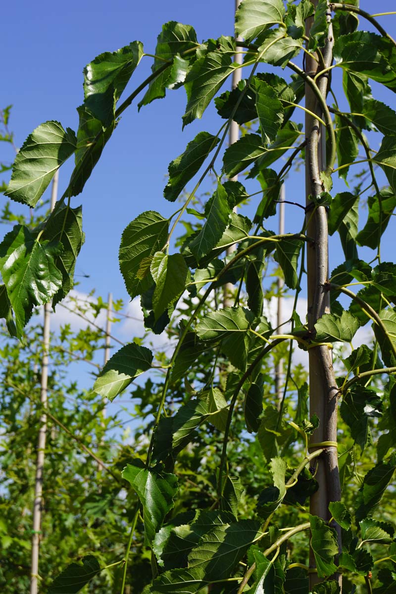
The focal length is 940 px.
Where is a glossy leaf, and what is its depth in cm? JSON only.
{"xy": [70, 243], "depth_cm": 130.2}
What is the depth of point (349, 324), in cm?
128.7
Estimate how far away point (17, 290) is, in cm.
117.6
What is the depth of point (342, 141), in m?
1.61
